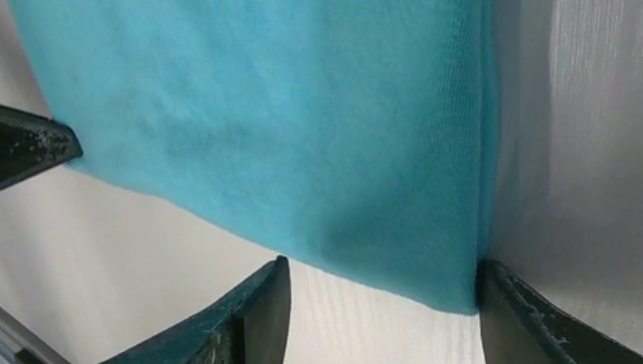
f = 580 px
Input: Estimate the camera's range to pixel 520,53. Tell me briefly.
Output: The depth is 114mm.
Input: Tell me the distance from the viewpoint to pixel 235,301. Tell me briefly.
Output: 114mm from the camera.
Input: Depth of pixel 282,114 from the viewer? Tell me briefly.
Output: Estimated at 164mm.
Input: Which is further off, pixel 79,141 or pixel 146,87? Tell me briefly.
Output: The more distant is pixel 79,141.
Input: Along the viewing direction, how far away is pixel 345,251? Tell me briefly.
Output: That's 169mm.
